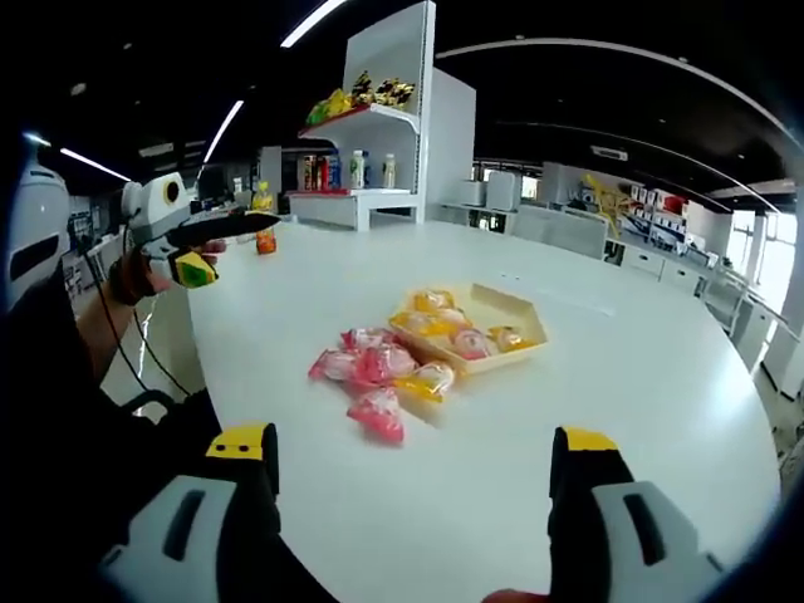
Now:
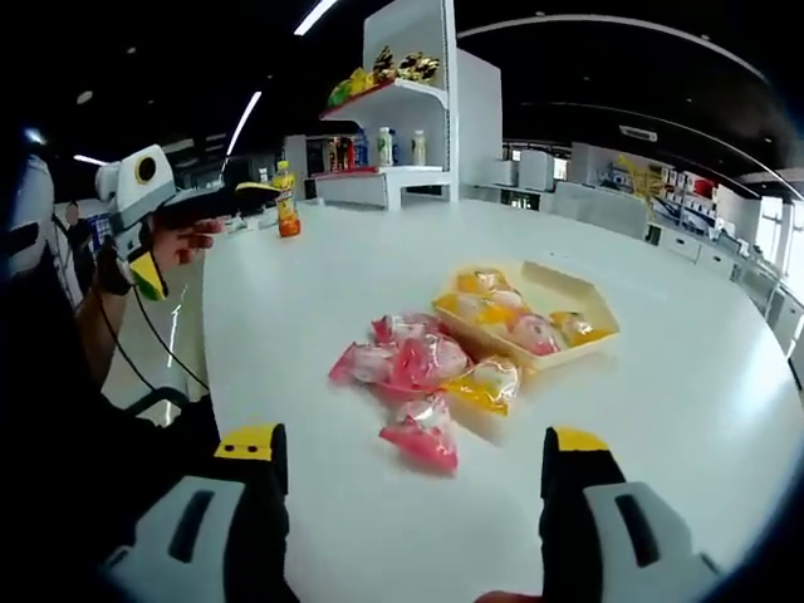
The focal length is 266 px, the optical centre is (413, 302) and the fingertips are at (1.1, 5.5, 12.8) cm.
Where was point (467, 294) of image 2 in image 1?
[418, 312]
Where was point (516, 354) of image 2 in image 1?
[452, 360]
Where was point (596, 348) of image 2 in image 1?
[525, 355]
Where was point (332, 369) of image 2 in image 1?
[310, 370]
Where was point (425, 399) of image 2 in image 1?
[380, 390]
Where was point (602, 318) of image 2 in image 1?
[534, 331]
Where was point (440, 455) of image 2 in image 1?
[390, 430]
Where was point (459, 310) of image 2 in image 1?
[409, 326]
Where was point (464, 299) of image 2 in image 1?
[413, 317]
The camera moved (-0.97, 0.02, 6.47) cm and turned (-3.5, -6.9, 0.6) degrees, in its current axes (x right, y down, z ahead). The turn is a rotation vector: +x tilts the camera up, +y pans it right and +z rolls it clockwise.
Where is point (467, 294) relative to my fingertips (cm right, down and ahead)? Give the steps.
Same point in image 1: (418, 312)
Lens distortion: too large to triangulate
Depth: about 25.0 cm
Right of the camera = (x - centre x) * depth / focal length = (467 - 413) * 25.0 / 266 = 5.1 cm
Down from the camera = (y - centre y) * depth / focal length = (294 - 302) * 25.0 / 266 = -0.8 cm
Offset = (right, down, depth) - fingertips = (5.1, -0.8, 25.0) - (1.1, 5.5, 12.8) = (4.0, -6.3, 12.2) cm
Between the fingers? no
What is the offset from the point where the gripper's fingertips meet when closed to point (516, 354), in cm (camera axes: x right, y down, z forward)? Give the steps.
Same point in image 1: (452, 360)
Lens distortion: too large to triangulate
Depth: about 19.3 cm
Right of the camera: about 8.0 cm
Down from the camera: about 4.1 cm
Offset = (right, down, depth) - fingertips = (8.0, 4.1, 19.3) - (1.1, 5.5, 12.8) = (6.9, -1.4, 6.5) cm
Between the fingers? no
